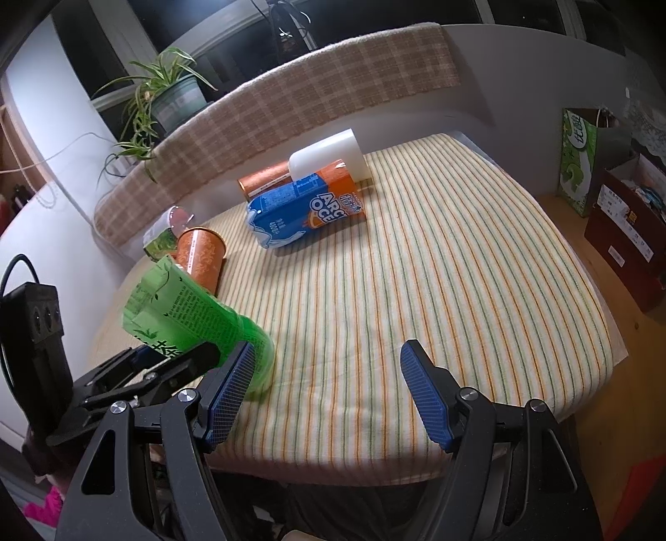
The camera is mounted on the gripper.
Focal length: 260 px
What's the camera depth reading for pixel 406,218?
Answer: about 25.8 centimeters
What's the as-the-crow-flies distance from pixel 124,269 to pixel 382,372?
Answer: about 79.6 centimeters
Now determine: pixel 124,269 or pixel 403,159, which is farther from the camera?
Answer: pixel 124,269
